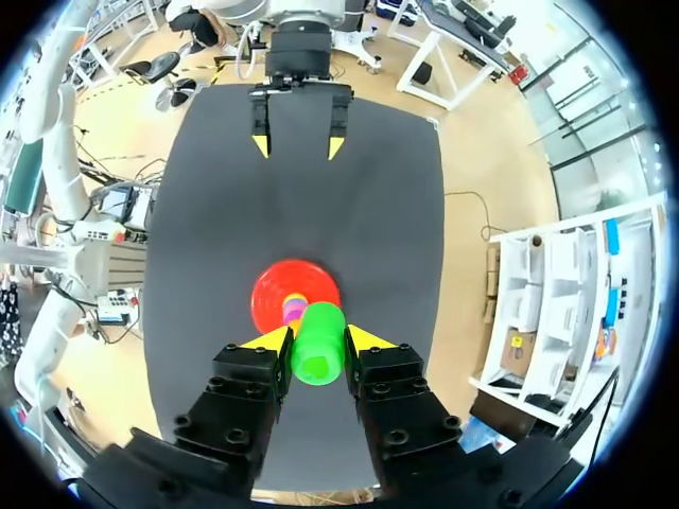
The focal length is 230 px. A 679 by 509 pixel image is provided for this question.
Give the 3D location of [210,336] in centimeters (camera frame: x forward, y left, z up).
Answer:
(39.4, 24.0, -18.4)

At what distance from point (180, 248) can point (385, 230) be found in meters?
0.44

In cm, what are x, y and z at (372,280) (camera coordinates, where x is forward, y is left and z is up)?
(45.0, -9.5, -6.7)

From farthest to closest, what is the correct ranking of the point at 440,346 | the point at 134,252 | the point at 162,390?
the point at 440,346, the point at 134,252, the point at 162,390

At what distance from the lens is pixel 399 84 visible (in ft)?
4.46

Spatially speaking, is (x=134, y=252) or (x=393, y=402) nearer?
(x=393, y=402)

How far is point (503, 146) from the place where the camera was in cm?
151.8

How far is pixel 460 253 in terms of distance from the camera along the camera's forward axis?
4.382 feet

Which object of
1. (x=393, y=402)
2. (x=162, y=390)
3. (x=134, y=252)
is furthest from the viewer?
(x=134, y=252)

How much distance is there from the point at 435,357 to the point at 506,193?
1.49m

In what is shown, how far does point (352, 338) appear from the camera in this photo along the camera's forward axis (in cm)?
9.9

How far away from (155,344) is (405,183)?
0.70 metres

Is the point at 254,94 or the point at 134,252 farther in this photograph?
the point at 134,252

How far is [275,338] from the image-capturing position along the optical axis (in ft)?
0.32

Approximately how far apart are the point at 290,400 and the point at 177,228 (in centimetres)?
44.3

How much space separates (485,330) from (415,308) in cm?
141.6

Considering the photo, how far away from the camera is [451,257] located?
52.16 inches

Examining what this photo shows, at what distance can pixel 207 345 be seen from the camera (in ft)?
1.28

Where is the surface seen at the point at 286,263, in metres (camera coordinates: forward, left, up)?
(0.411, 0.073, -0.029)

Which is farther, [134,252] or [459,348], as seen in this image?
[459,348]

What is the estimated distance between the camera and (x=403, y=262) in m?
0.46

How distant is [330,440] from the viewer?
401mm

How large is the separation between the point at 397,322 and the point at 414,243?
0.584ft
